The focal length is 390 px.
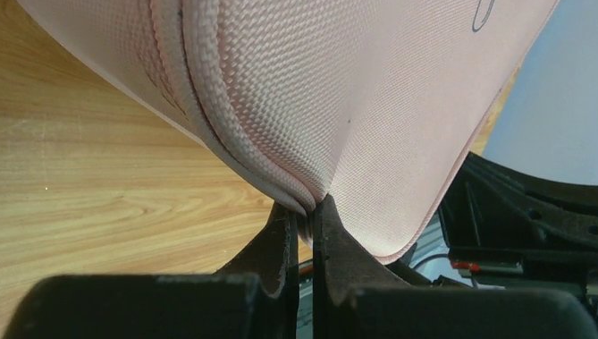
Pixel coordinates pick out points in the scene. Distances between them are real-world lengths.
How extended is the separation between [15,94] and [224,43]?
0.343 feet

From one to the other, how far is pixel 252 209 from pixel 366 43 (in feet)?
0.58

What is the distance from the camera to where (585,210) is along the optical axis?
242 millimetres

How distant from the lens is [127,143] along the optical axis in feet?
0.59

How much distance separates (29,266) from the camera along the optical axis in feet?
0.56

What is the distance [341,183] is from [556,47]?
69.7 cm

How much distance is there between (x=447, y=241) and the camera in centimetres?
29.1

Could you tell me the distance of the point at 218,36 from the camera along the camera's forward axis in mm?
78

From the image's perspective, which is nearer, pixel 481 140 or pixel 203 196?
pixel 203 196

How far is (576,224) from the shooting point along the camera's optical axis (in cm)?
23.4

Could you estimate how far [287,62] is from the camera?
94mm

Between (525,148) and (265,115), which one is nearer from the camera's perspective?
(265,115)

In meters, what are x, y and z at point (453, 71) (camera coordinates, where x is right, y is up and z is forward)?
(0.072, 0.046, 0.176)

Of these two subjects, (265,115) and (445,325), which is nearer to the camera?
(445,325)

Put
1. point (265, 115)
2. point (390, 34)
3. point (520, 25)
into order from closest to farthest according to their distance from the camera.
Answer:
point (265, 115) → point (390, 34) → point (520, 25)

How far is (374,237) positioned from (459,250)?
0.397ft

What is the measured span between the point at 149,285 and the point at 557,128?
0.78 metres

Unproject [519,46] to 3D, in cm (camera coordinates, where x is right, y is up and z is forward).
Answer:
(13.6, 7.6, 23.0)

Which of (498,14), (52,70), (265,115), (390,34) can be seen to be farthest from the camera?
(498,14)

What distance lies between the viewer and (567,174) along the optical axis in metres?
0.65

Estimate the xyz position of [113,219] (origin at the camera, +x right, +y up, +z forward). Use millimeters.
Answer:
(-91, -24, 191)

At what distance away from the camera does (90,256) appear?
19.1 centimetres

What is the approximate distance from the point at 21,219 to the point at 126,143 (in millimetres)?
51
